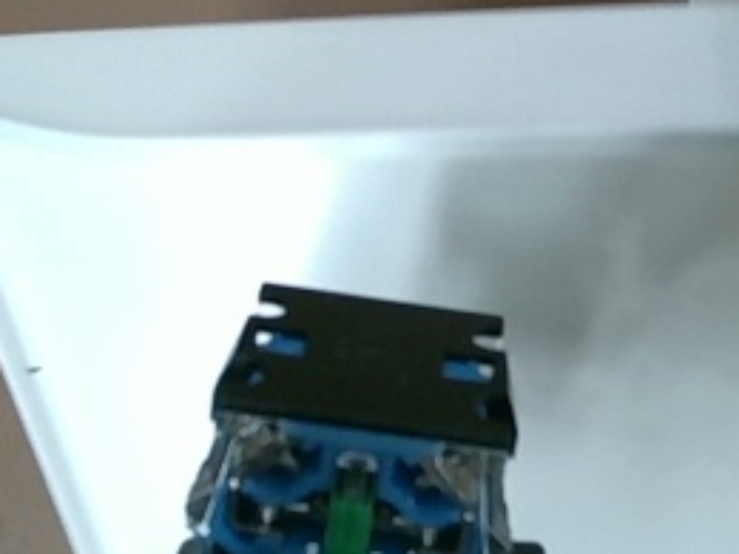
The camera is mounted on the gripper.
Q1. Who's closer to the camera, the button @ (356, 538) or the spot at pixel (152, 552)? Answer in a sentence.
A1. Between the button @ (356, 538) and the spot at pixel (152, 552), the one that comes first in depth is the button @ (356, 538).

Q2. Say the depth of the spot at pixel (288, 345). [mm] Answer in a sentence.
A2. The distance from the camera to the spot at pixel (288, 345) is 138 mm.

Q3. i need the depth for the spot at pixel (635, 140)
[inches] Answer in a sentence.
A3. The spot at pixel (635, 140) has a depth from the camera of 7.4 in.

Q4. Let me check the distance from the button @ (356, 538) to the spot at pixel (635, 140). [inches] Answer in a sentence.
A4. Going straight from the button @ (356, 538) to the spot at pixel (635, 140) covers 3.7 in.

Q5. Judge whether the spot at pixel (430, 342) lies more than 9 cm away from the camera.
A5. yes

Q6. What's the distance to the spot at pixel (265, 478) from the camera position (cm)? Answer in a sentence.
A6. In camera coordinates, the spot at pixel (265, 478) has a depth of 12.6 cm.

